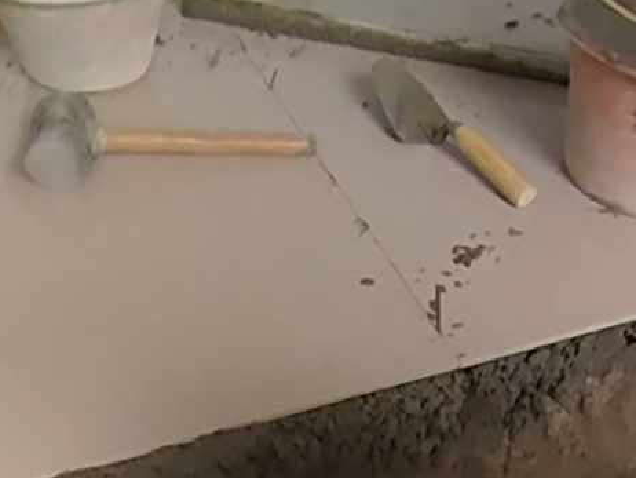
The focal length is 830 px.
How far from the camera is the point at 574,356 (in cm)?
76.9

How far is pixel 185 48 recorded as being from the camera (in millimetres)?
1107

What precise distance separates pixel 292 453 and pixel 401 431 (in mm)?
98

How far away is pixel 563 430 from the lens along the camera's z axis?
0.732 metres

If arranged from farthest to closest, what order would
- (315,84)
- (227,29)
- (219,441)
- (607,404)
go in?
1. (227,29)
2. (315,84)
3. (607,404)
4. (219,441)

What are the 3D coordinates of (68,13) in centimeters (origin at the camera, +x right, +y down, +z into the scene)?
(-27.2, -24.6, 91.1)

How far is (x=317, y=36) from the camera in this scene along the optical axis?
1.141 metres

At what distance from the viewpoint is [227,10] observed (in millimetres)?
1162

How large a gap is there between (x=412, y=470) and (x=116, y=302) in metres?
0.355

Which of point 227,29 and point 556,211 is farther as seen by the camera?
point 227,29

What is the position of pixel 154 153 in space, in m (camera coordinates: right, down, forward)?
(-0.178, -0.093, 0.909)

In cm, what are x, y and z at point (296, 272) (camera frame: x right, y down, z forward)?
(-2.2, 3.4, 85.4)

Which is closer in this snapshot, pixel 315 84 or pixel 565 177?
pixel 565 177

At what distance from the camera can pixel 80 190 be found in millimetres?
877

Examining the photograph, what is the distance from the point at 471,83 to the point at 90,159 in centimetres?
52.4

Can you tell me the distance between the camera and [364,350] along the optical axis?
78.4cm

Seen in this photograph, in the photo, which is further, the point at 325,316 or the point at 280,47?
the point at 280,47

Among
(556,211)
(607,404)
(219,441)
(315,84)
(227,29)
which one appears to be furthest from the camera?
(227,29)

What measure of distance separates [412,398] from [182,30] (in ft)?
2.184

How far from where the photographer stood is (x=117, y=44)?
0.966 m

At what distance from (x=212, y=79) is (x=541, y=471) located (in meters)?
0.648

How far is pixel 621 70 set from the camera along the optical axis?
0.773 meters

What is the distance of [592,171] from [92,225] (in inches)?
21.18
